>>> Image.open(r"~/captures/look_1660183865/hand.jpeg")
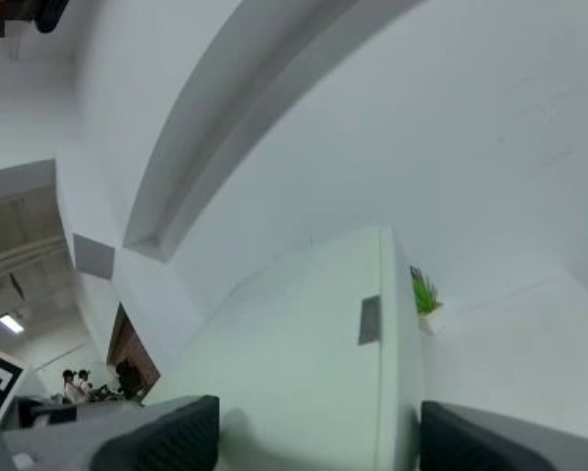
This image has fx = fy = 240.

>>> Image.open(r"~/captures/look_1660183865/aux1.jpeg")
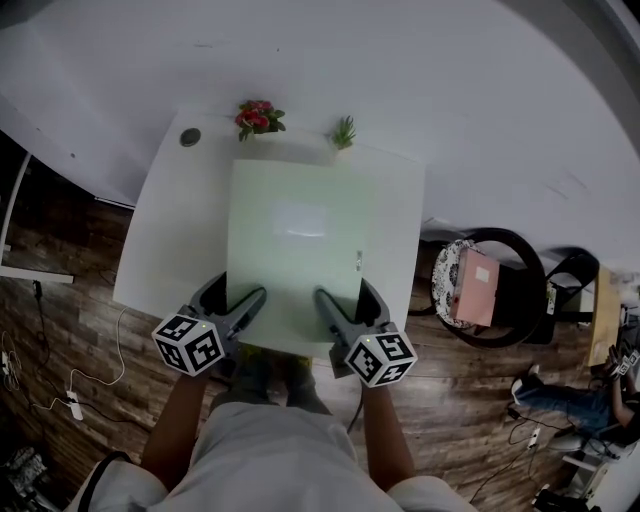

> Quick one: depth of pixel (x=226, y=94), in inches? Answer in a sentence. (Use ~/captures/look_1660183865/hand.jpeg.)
The range from the camera to pixel (x=226, y=94) is 25in.
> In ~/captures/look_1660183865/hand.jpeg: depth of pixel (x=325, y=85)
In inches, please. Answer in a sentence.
Looking through the camera, pixel (x=325, y=85) is about 20in away.
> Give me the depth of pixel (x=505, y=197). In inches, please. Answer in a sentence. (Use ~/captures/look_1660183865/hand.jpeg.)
Seen from the camera, pixel (x=505, y=197) lies at a depth of 13in.
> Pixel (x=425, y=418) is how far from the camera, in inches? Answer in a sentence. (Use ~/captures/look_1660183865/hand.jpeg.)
Along the camera's viewing axis, pixel (x=425, y=418) is 2in out.
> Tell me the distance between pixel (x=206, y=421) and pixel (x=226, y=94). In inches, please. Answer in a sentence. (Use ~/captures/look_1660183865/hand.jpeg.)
The estimated distance from pixel (x=226, y=94) to pixel (x=206, y=421) is 29in.
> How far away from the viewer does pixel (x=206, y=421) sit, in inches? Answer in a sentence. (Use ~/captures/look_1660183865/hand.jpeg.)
In camera coordinates, pixel (x=206, y=421) has a depth of 3in.
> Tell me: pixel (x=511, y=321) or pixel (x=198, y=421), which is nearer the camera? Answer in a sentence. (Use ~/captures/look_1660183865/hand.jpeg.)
When pixel (x=511, y=321) and pixel (x=198, y=421) are compared by distance to the camera, the closer is pixel (x=198, y=421).
